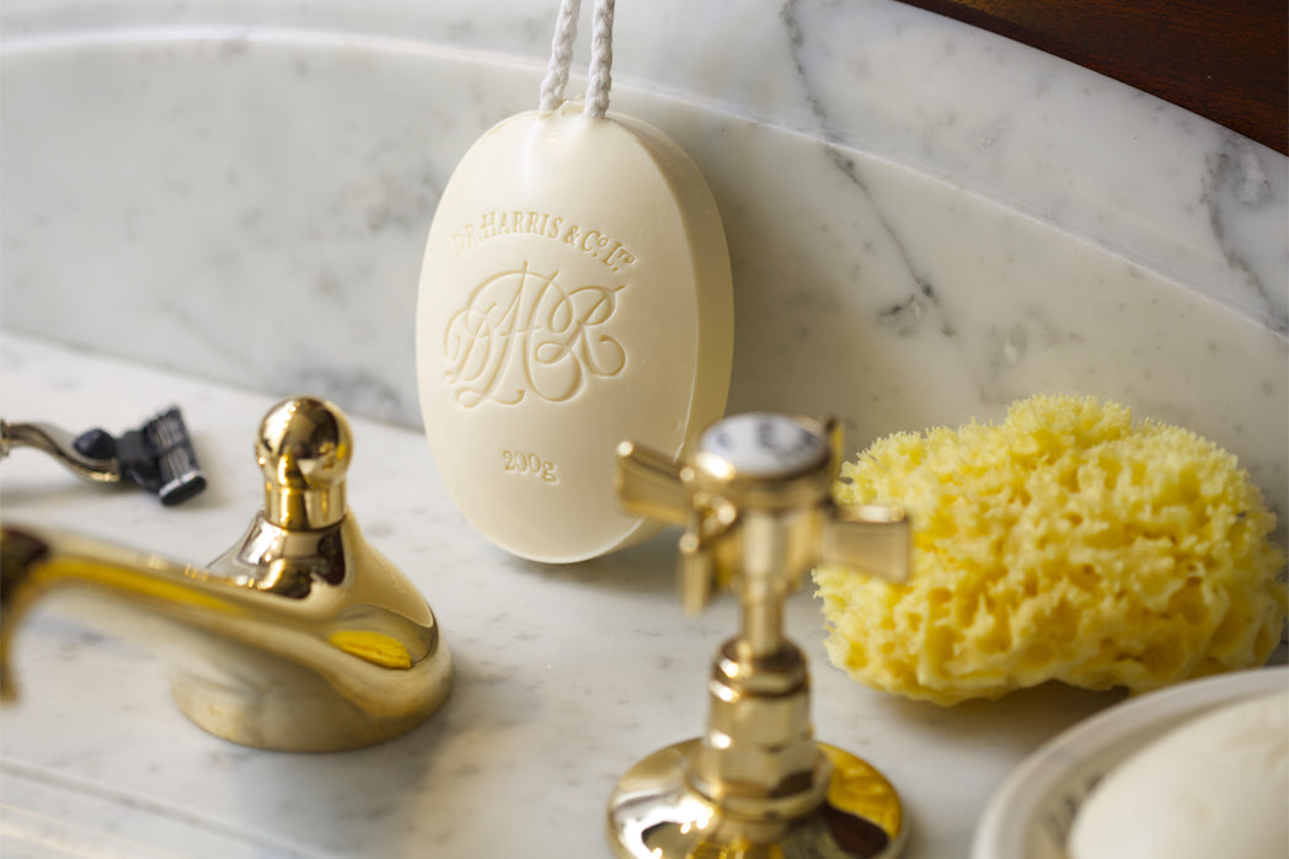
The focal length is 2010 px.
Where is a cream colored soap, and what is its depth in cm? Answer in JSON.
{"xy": [567, 324], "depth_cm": 48.1}
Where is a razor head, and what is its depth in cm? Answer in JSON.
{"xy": [161, 458], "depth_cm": 55.6}
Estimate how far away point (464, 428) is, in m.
0.50
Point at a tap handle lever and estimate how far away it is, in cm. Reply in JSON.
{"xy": [760, 506], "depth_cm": 36.5}
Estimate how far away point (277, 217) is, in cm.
58.0
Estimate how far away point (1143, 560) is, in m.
0.42
